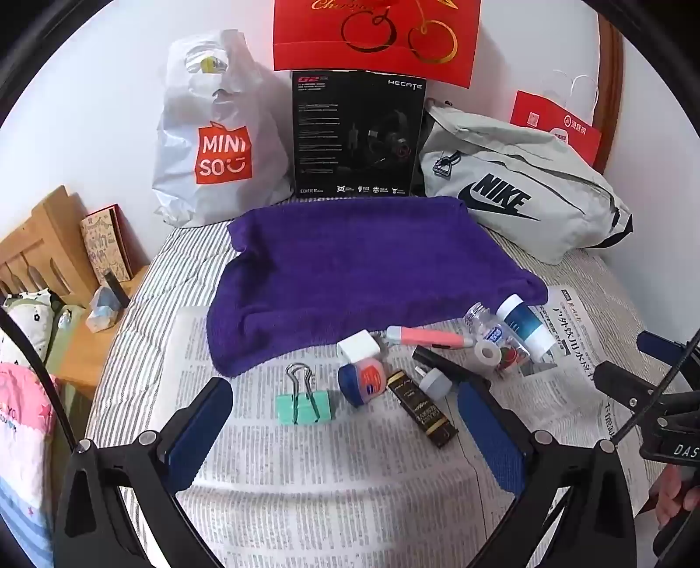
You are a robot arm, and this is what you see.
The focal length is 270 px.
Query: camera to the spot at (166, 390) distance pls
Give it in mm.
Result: 205
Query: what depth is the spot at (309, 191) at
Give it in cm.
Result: 44.5
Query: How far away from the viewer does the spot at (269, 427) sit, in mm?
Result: 197
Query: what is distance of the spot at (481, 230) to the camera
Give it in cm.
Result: 34.7
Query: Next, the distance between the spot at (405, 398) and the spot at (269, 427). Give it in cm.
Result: 11.4
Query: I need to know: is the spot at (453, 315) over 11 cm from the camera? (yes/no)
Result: Yes
